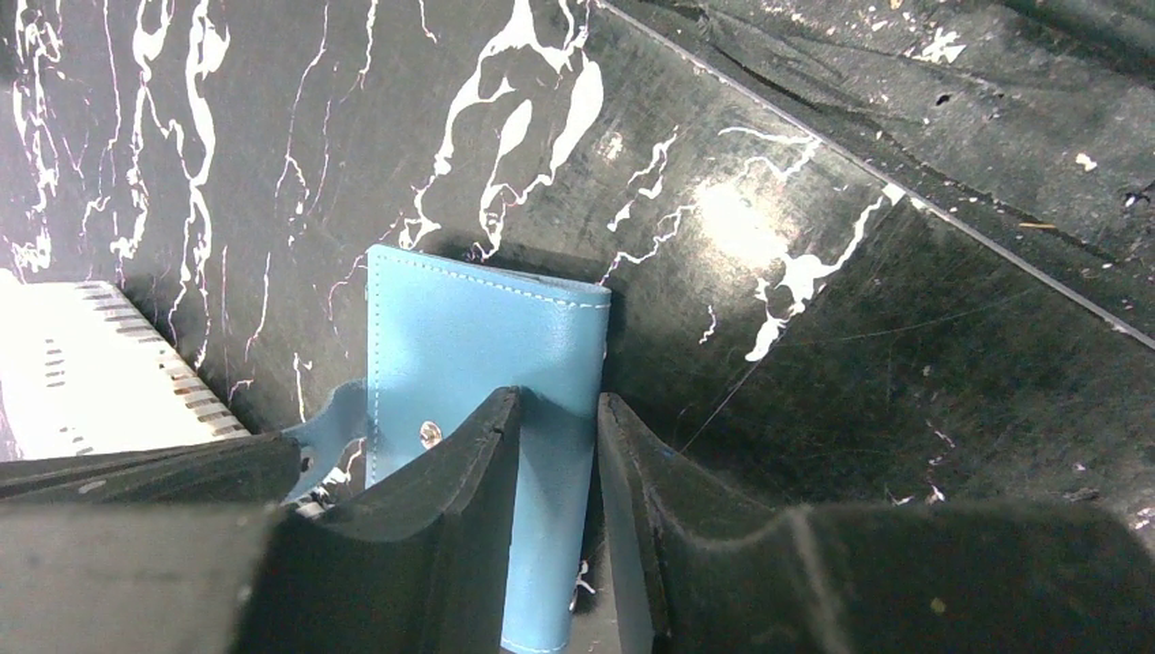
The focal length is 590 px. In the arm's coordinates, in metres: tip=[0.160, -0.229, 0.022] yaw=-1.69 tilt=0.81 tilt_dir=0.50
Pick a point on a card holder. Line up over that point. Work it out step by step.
Card holder: pixel (478, 327)
Spot straight below the gripper: (557, 402)
Offset right in the image ≈ -0.018 m
Offset up in the image ≈ 0.019 m
Image right, in the arm's axes = (cos(yaw), sin(yaw)) = (cos(-1.69), sin(-1.69)) = (-0.119, -0.993)
Image up, in the arm's axes = (-sin(yaw), cos(yaw)) = (0.993, -0.119)
Move = offset right * image right + offset up * image up = -0.018 * (-0.119, -0.993) + 0.019 * (0.993, -0.119) = (0.021, 0.016) m
New position = tip + move = (0.160, -0.229) + (0.021, 0.016) = (0.181, -0.213) m
Length of the move = sqrt(0.021^2 + 0.016^2) = 0.026 m
Already lined up (within 0.02 m)? 0.026 >= 0.02, so no
